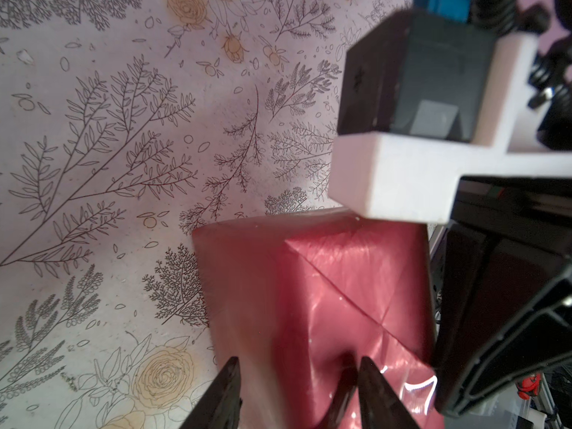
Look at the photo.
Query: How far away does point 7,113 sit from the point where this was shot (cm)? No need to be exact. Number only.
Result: 15
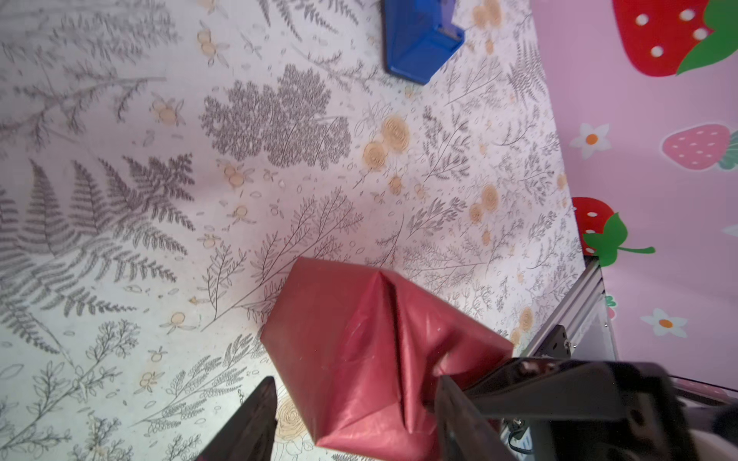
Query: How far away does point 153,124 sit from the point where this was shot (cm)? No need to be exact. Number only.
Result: 19
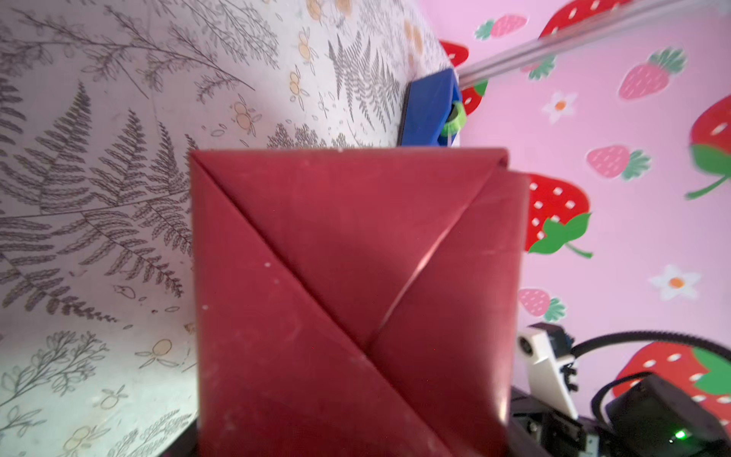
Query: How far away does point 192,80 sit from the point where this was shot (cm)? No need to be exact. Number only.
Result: 15
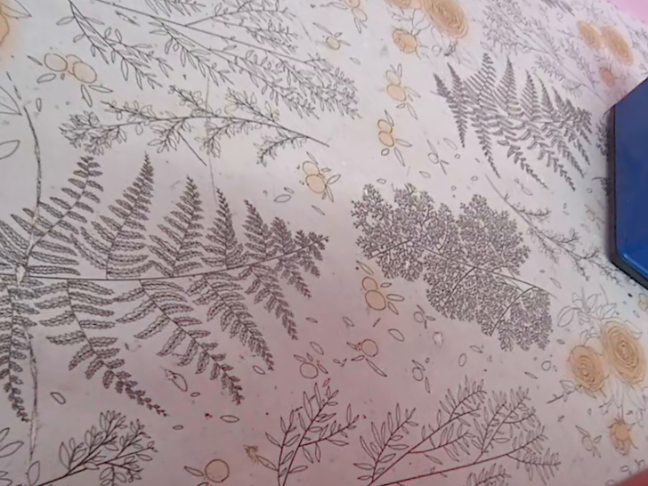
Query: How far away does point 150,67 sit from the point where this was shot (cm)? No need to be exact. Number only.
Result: 28
